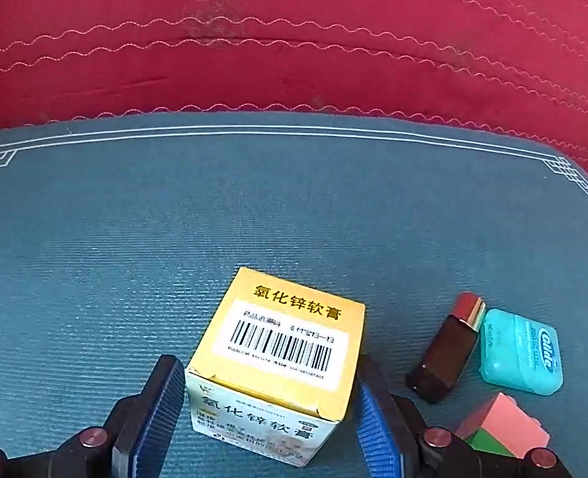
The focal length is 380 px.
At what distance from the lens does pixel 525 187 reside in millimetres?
330

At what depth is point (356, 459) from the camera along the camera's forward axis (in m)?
0.13

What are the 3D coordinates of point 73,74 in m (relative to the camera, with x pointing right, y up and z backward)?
(-0.226, 0.179, -0.325)

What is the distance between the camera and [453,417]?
0.475 ft

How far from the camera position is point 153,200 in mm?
231

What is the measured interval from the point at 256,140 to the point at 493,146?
278mm

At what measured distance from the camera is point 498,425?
11.3cm

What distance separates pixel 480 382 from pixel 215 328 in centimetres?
13.4

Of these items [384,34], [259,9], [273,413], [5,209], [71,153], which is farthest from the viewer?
[384,34]

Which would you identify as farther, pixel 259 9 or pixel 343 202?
pixel 259 9

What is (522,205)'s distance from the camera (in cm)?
29.9

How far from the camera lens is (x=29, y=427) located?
11.1 centimetres

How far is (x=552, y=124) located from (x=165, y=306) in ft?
2.21

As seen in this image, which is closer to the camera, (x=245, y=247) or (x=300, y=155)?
(x=245, y=247)

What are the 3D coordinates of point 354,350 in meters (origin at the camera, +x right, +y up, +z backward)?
(0.017, -0.031, -0.104)

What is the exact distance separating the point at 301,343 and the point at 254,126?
26.0cm

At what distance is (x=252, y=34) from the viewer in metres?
0.36

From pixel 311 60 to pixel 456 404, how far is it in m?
0.37

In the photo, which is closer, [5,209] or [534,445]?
[534,445]

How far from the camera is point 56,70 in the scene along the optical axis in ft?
1.04

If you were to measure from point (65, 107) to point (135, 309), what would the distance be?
303 mm

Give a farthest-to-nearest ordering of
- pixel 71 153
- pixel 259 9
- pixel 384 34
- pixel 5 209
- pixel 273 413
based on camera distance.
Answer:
pixel 384 34, pixel 259 9, pixel 71 153, pixel 5 209, pixel 273 413

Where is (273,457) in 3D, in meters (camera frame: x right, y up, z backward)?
(-0.006, -0.078, -0.121)
